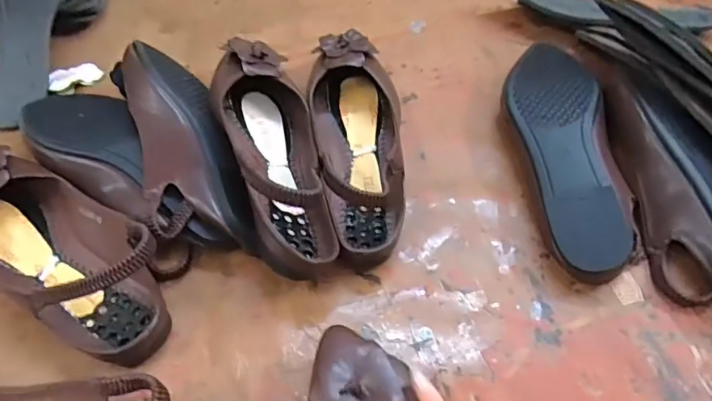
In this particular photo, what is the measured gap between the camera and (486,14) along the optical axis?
2.065 ft

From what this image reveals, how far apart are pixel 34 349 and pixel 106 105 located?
0.732 ft

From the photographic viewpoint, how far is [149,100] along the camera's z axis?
0.452 metres

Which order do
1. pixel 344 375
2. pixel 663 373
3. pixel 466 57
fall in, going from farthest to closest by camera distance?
pixel 466 57
pixel 663 373
pixel 344 375

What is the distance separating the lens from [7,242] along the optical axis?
1.400 feet

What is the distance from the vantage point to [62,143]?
17.78 inches

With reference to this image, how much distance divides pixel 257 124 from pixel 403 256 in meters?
0.186

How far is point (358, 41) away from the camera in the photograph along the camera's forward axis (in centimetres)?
51.0

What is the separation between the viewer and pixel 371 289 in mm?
410

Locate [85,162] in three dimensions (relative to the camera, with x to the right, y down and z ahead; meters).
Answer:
(-0.236, -0.033, 0.444)

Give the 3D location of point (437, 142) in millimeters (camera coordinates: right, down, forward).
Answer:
(80, -57, 501)

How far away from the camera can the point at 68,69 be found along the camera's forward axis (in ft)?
1.893

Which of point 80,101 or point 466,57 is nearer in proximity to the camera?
point 80,101

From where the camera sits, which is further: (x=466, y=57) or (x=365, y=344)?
(x=466, y=57)

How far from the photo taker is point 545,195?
423mm

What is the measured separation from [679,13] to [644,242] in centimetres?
34.9

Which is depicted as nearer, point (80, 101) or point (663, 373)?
point (663, 373)

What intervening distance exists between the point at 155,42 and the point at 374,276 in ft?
1.312

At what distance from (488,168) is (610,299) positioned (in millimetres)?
154

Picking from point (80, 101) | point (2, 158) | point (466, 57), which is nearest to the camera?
point (2, 158)

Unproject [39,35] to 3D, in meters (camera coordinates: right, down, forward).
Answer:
(-0.329, -0.171, 0.531)

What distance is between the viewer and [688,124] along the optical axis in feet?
1.394

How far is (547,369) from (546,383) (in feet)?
0.036
